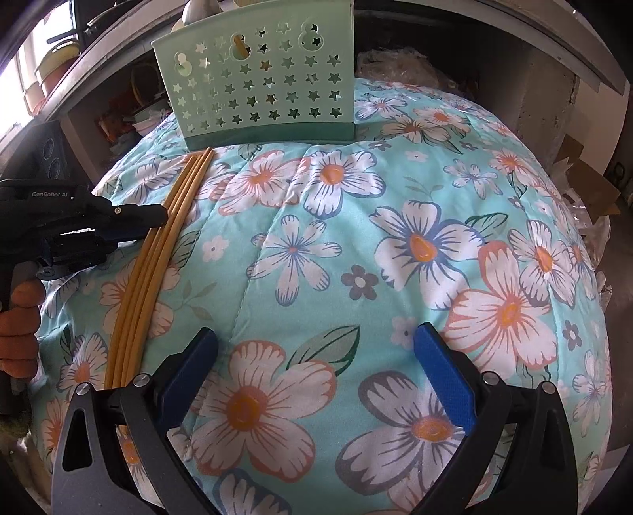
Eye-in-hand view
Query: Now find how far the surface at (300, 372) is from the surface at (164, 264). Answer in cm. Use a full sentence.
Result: Between the surface at (164, 264) and the surface at (300, 372), the distance is 10.9 cm.
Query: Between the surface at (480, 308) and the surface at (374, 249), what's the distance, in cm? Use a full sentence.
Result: The distance of the surface at (480, 308) from the surface at (374, 249) is about 6.2 cm.
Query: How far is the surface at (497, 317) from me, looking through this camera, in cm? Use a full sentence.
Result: As far as I can tell, the surface at (497, 317) is 9.0 cm from the camera.
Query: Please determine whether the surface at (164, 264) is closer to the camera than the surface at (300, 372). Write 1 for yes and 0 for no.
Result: 0
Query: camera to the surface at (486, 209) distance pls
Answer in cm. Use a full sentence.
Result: From where the picture was taken, the surface at (486, 209) is about 12.7 cm away.
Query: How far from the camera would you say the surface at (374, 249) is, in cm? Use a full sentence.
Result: Measured from the camera, the surface at (374, 249) is 12.1 cm away.
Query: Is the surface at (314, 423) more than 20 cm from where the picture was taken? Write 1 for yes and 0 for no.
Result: 0
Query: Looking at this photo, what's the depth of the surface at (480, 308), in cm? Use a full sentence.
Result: In camera coordinates, the surface at (480, 308) has a depth of 9.5 cm.
